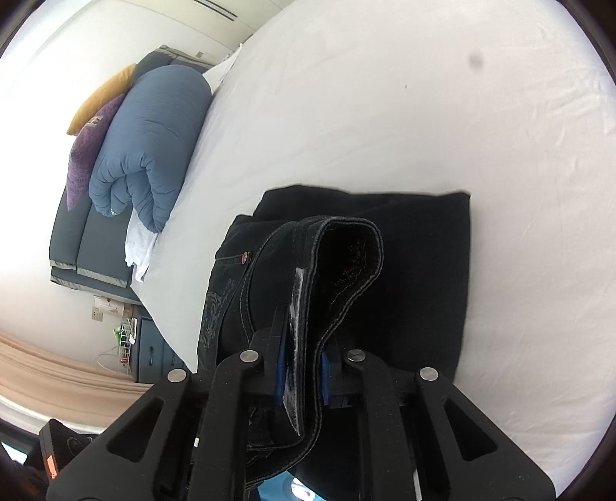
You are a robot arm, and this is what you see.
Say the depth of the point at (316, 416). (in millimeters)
88 mm.
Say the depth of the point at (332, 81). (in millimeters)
313 mm.
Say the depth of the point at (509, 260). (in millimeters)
126 mm.
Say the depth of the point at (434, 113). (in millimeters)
186 mm.
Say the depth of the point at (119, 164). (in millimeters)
641 mm.
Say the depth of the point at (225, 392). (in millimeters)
61 mm.
